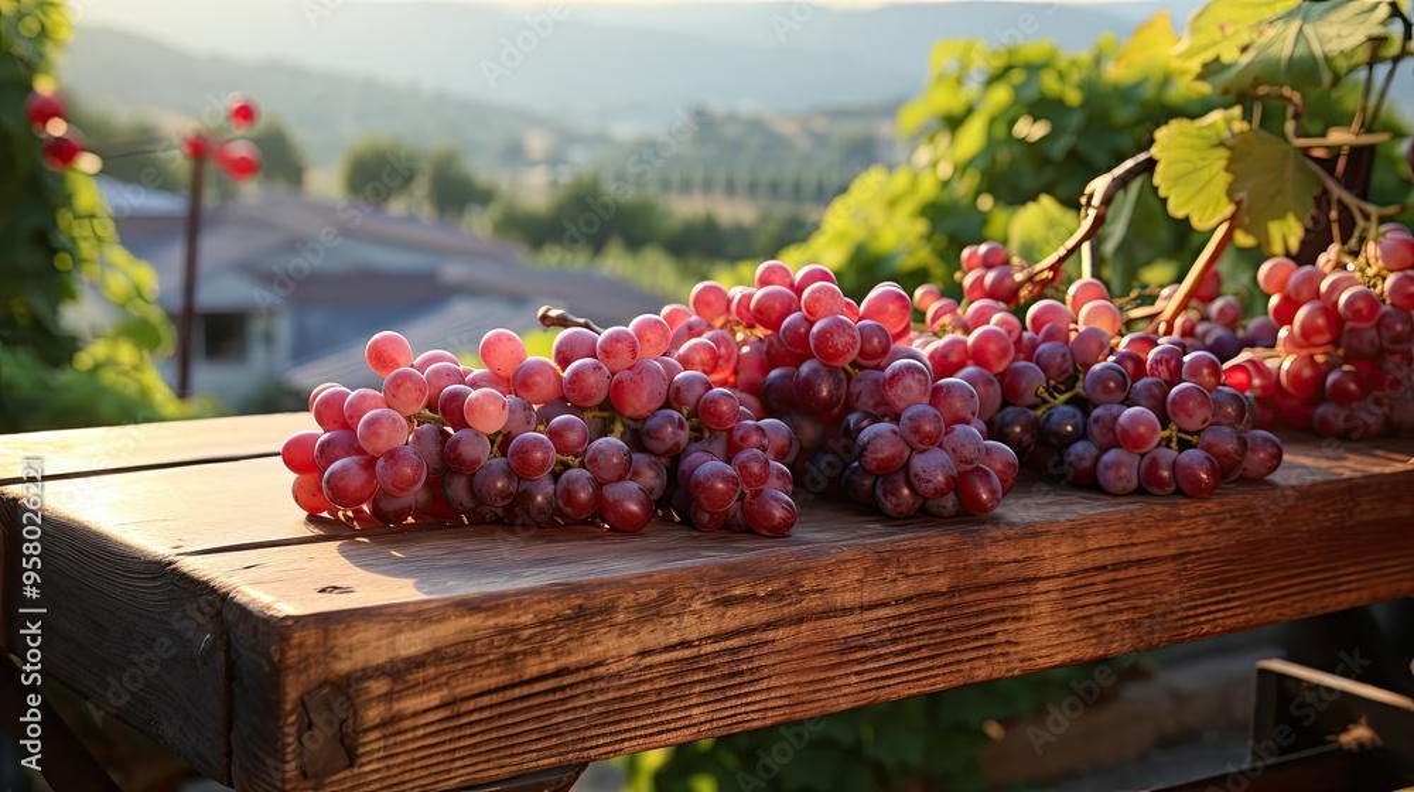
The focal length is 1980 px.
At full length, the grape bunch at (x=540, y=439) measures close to 211 millimeters.
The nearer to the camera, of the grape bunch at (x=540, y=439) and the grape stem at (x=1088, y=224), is the grape bunch.
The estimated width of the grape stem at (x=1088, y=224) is 10 millimeters.
